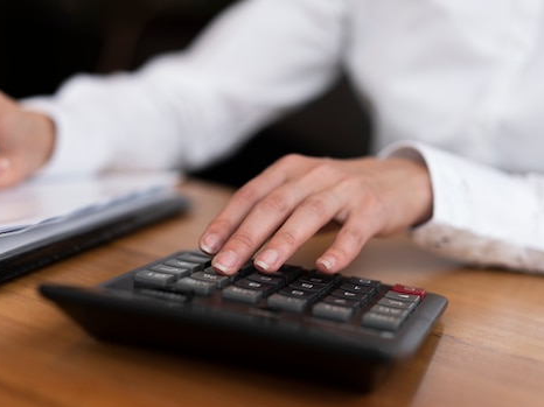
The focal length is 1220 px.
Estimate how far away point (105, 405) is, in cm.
51.3
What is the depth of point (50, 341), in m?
0.56
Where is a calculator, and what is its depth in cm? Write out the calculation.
Location: (260, 317)
Endpoints: (40, 289), (429, 331)
Apparent span = sqrt((429 - 40)^2 + (331 - 289)^2) = 391 px
Actual span ≈ 17.3 cm
Distance = focal length * actual span / apparent span = 1220 * 17.3 / 391 = 54.0 cm
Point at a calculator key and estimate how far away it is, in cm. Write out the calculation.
Location: (213, 278)
Endpoints: (193, 273), (231, 280)
Apparent span = sqrt((231 - 193)^2 + (280 - 273)^2) = 39 px
Actual span ≈ 1.8 cm
Distance = focal length * actual span / apparent span = 1220 * 1.8 / 39 = 56.3 cm
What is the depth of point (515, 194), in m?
0.74
